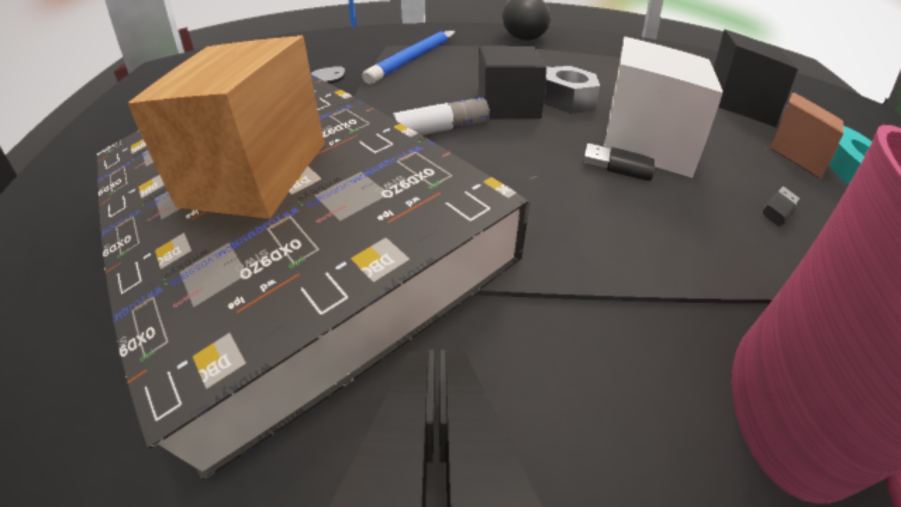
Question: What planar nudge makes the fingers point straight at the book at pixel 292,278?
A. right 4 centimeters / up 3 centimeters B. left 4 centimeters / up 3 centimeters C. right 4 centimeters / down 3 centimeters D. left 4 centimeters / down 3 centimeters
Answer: B. left 4 centimeters / up 3 centimeters

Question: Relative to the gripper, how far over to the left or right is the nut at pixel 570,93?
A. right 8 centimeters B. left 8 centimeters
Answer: A. right 8 centimeters

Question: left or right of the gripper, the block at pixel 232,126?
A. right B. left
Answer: B. left

